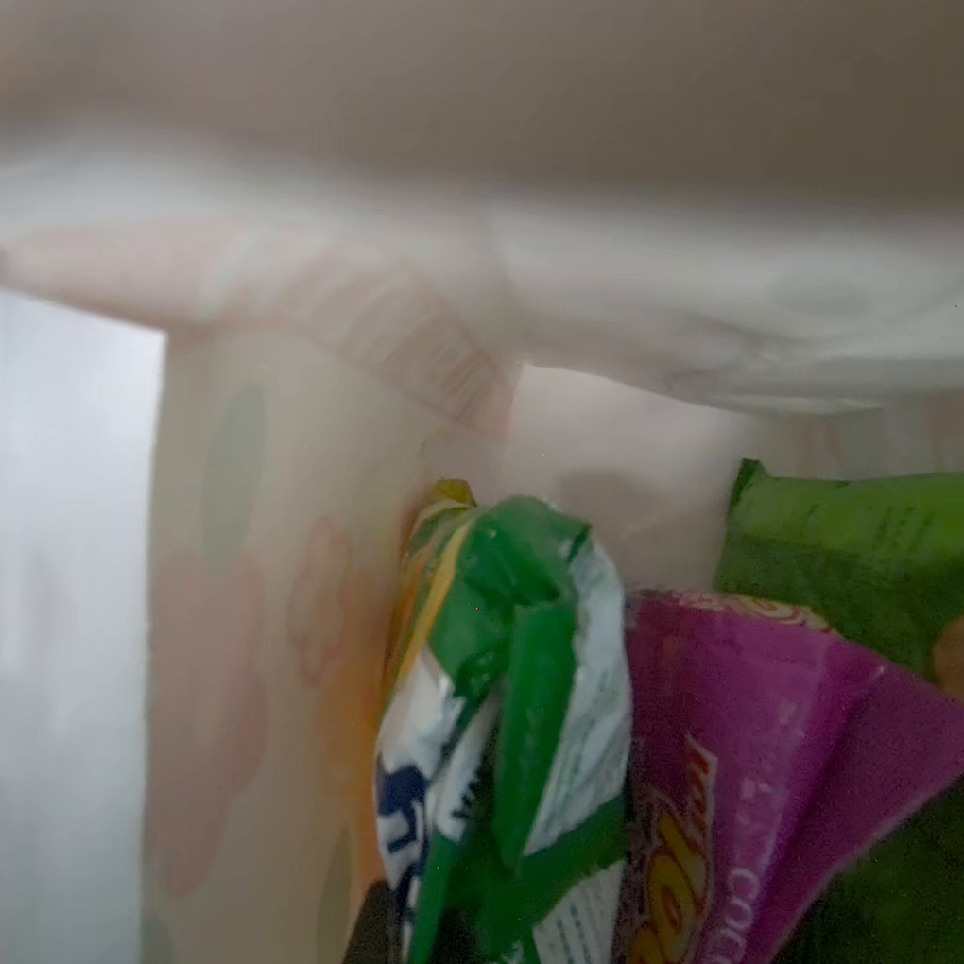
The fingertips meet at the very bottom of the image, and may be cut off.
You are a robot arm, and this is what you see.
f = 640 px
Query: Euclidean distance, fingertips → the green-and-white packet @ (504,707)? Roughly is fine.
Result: 4 centimeters
